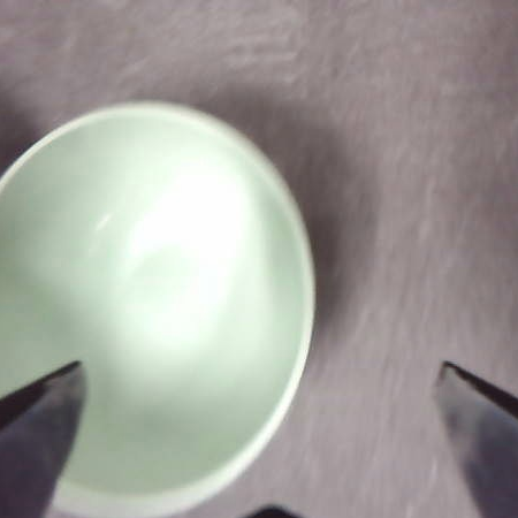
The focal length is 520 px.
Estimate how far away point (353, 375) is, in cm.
21.5
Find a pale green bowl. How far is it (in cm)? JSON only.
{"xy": [137, 250], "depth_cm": 22.3}
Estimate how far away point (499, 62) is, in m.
0.212
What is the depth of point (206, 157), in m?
0.187
